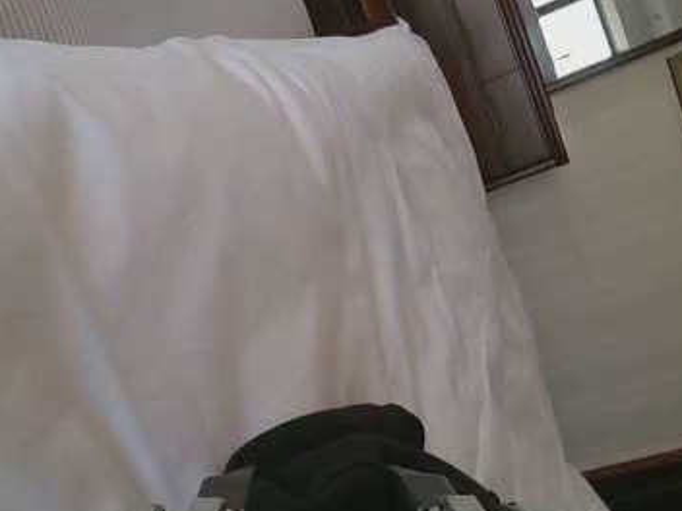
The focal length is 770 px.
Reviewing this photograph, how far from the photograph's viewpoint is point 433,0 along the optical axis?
293.4 cm

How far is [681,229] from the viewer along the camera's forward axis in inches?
135.58

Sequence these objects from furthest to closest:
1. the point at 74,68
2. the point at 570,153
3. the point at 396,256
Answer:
1. the point at 570,153
2. the point at 396,256
3. the point at 74,68

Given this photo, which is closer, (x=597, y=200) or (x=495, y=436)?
(x=495, y=436)

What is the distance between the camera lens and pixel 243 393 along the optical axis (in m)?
0.249

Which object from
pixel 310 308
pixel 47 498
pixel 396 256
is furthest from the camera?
pixel 396 256

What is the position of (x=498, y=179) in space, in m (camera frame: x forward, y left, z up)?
(3.071, -0.607, 0.291)

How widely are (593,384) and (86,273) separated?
12.286 feet

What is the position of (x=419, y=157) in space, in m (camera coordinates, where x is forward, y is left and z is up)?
(0.885, -0.086, 0.109)

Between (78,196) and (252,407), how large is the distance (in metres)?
0.091

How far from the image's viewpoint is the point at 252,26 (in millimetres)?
1076

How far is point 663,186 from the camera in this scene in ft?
11.200

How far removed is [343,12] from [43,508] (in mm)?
3022

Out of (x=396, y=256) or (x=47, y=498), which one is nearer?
(x=47, y=498)

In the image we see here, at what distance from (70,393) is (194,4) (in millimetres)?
765

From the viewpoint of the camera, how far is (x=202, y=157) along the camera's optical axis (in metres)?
0.277

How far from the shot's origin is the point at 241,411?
9.64 inches

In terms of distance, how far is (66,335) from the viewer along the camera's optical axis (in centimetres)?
18.5

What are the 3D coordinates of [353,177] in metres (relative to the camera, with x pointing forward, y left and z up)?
(0.504, -0.007, 0.050)

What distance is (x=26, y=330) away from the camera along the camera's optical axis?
0.172 m

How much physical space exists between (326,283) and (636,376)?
3601 millimetres

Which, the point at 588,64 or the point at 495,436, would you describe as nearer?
the point at 495,436

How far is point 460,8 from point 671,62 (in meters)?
0.982
